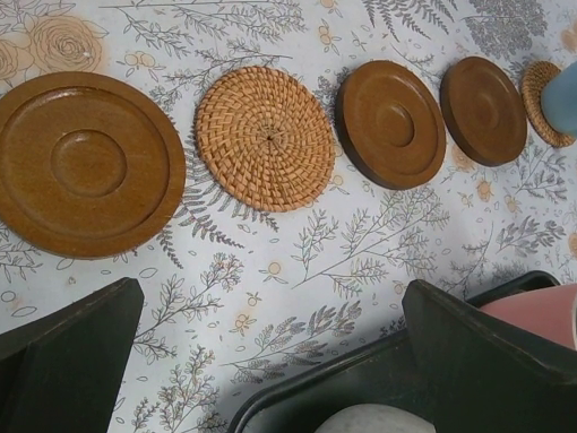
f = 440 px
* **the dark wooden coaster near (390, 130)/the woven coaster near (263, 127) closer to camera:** The woven coaster.
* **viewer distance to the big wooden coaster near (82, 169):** 24.9 centimetres.
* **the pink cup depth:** 27.6 centimetres.
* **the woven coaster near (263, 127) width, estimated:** 10.5 centimetres.
